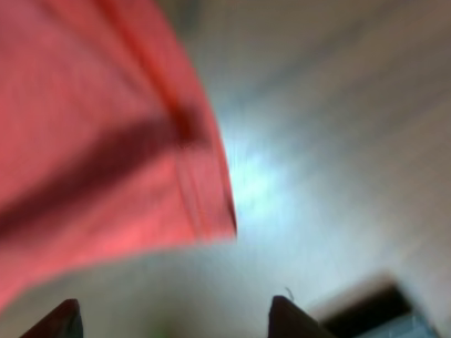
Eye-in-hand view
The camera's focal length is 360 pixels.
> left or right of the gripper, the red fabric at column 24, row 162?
Left.
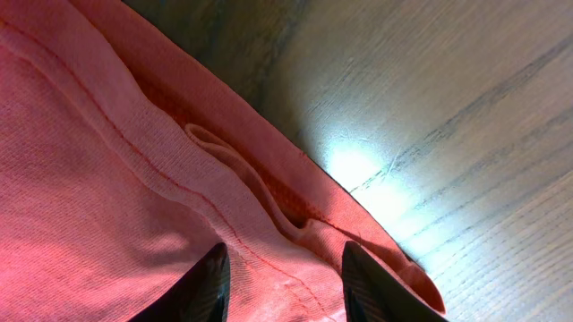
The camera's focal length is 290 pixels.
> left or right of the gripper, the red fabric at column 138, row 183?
Left.
